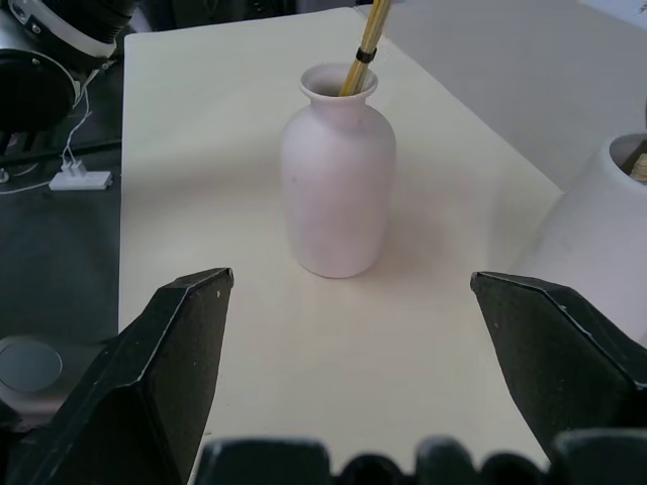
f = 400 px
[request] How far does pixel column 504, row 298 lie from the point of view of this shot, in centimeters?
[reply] 8.7
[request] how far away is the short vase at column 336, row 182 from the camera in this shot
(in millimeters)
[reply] 240
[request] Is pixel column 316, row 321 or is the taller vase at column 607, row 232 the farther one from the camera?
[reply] pixel column 316, row 321
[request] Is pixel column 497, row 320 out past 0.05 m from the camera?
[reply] Yes.
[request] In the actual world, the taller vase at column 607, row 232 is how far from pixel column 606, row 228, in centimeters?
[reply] 0.2
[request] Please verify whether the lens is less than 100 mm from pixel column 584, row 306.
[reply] Yes.
